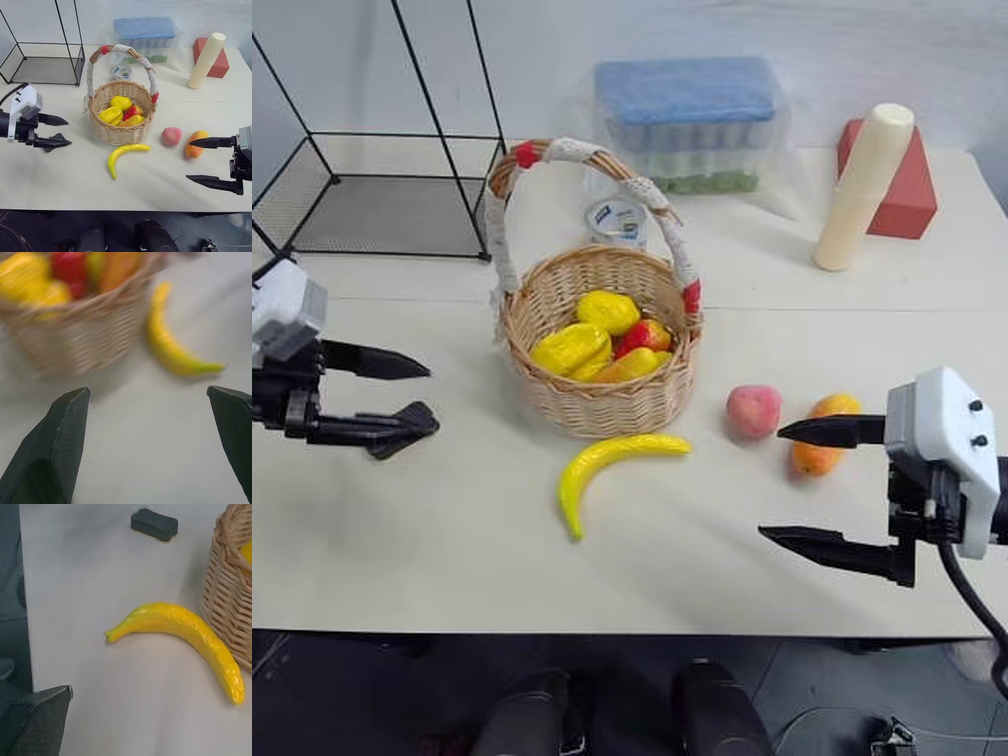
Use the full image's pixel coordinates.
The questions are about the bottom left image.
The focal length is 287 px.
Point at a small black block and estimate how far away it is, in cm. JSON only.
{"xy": [153, 523], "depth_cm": 43.0}
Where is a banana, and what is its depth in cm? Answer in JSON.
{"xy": [184, 633], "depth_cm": 29.2}
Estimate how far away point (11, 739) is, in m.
0.06
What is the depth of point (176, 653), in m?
0.30
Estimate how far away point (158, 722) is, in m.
0.26
